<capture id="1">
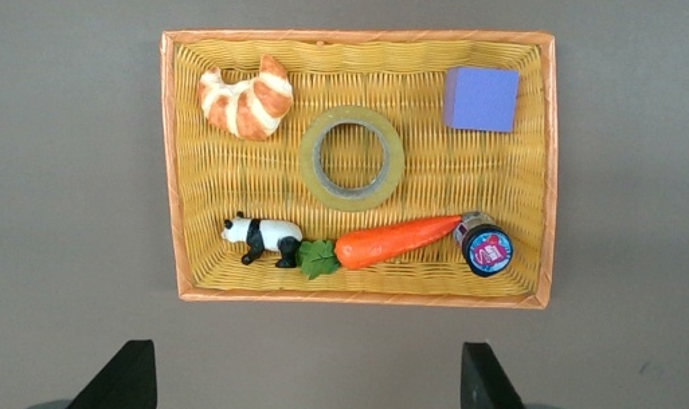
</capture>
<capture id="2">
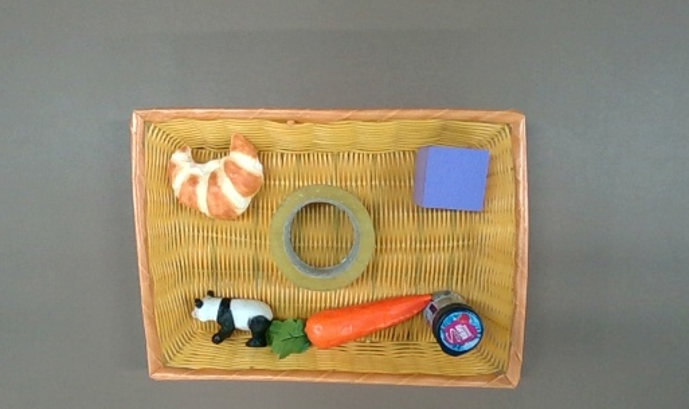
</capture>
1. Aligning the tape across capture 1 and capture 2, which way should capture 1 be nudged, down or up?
down
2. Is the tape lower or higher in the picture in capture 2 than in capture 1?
lower
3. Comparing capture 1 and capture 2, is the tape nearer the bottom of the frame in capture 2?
yes
